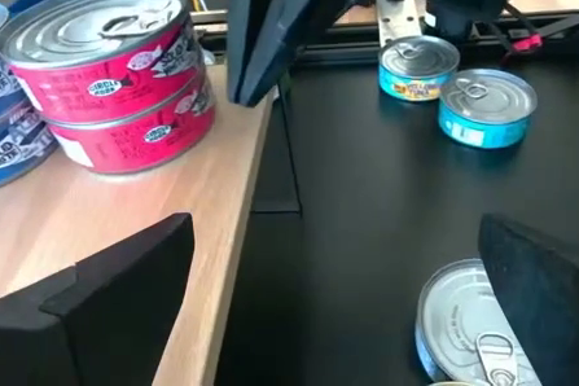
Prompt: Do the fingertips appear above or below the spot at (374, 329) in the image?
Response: above

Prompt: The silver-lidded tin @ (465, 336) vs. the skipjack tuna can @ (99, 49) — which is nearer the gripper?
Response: the skipjack tuna can

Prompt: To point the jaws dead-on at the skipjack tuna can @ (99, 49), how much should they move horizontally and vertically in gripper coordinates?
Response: 9.2 cm to the left; 3.8 cm up

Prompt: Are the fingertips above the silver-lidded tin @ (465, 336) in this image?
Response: yes

